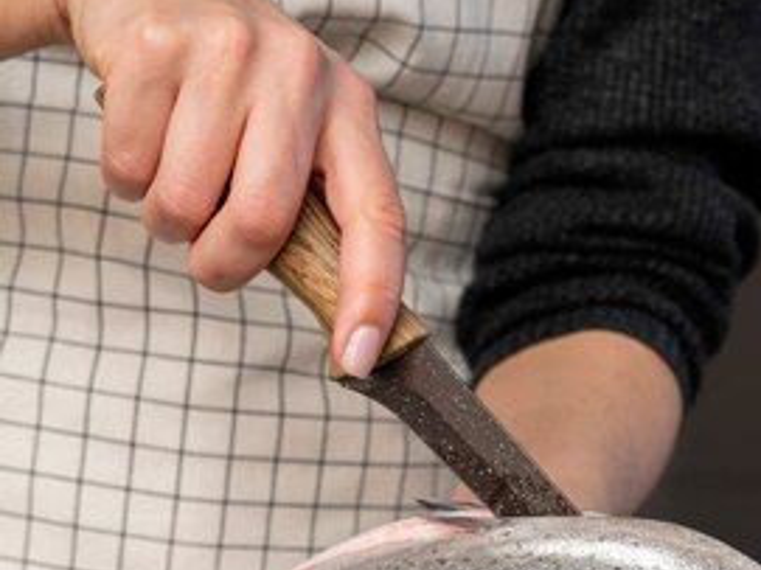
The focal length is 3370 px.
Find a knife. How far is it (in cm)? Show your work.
Pixel: (419, 383)
Edge pixels: (290, 237), (540, 515)
Apparent size = √((540 − 290)² + (515 − 237)²) = 374 px
True size ≈ 14.3 cm
Distance from the camera = focal length × true size ÷ apparent size = 3370 × 14.3 ÷ 374 = 128.9 cm
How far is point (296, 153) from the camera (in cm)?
121.6
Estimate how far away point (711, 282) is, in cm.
173.5
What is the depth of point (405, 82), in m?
1.661
